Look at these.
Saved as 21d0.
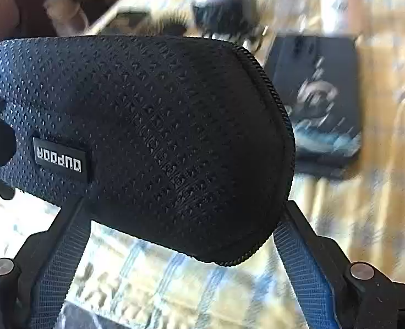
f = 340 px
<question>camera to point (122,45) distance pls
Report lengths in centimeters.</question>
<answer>9.4 cm</answer>
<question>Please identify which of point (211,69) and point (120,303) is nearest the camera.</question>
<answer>point (211,69)</answer>
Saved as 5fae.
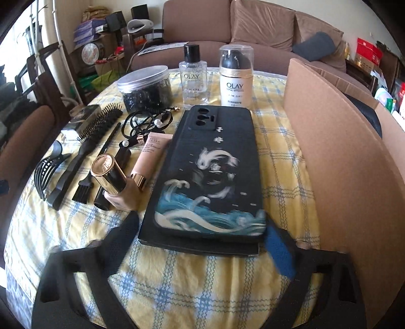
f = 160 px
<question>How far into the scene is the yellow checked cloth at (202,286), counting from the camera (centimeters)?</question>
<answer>8.4 cm</answer>
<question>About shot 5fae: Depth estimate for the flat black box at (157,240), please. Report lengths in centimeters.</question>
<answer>9.6 cm</answer>
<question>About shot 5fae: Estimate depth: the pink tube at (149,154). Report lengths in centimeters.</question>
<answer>15.0 cm</answer>
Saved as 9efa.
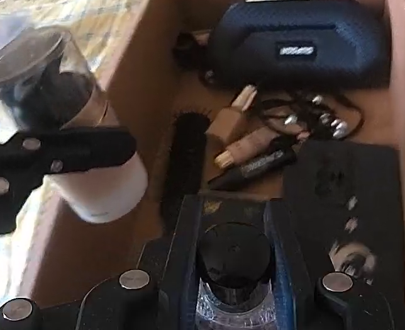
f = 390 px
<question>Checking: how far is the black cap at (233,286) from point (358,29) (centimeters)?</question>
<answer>26.2 cm</answer>
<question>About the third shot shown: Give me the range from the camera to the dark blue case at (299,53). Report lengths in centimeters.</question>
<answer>30.5 cm</answer>
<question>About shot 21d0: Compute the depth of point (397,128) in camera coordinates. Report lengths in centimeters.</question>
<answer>24.5 cm</answer>
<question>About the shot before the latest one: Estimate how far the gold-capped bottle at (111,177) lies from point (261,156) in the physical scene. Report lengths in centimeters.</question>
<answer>13.9 cm</answer>
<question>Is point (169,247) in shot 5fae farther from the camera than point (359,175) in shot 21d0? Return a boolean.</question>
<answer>false</answer>
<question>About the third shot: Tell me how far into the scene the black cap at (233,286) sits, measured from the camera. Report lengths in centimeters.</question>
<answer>10.1 cm</answer>
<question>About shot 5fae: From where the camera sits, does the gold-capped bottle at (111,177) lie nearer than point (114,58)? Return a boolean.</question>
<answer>true</answer>
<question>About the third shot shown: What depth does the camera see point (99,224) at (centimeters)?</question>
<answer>26.4 cm</answer>
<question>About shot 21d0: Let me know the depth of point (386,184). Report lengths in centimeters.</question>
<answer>21.9 cm</answer>
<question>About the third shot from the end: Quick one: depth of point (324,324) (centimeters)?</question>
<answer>7.3 cm</answer>
